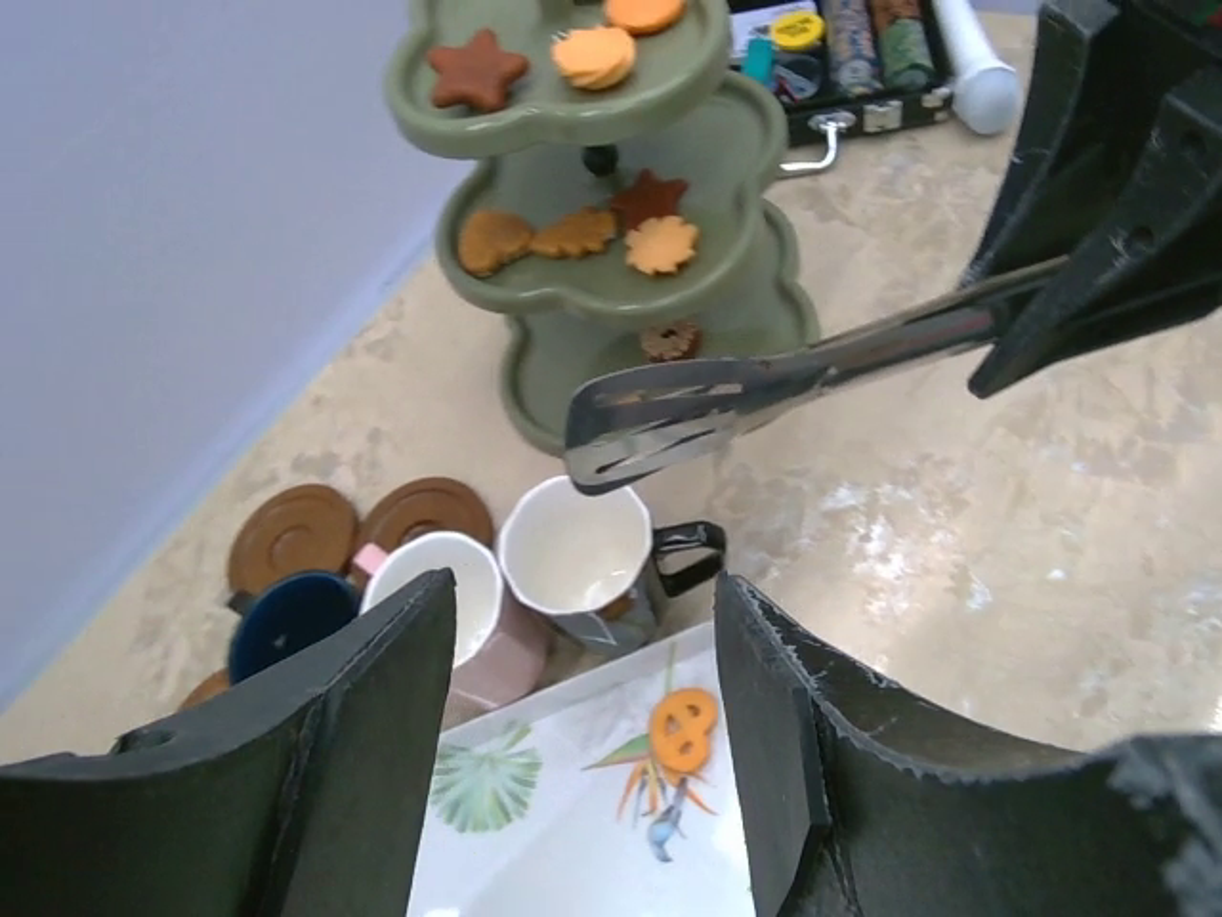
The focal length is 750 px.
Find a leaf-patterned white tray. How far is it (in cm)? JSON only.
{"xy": [554, 820], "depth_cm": 42.6}
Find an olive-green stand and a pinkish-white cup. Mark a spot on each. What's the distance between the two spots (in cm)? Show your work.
Olive-green stand: at (587, 314), depth ≈ 44.3 cm
Pinkish-white cup: at (499, 639), depth ≈ 38.6 cm
Offset in the image plane ≈ 18.5 cm
Depth offset = 44.3 - 38.6 = 5.7 cm
Distance = sqrt(offset in the image plane^2 + depth offset^2) = sqrt(18.5^2 + 5.7^2) = 19.4 cm
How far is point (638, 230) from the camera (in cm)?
45.5
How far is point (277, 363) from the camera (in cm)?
68.0
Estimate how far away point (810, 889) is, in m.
0.08
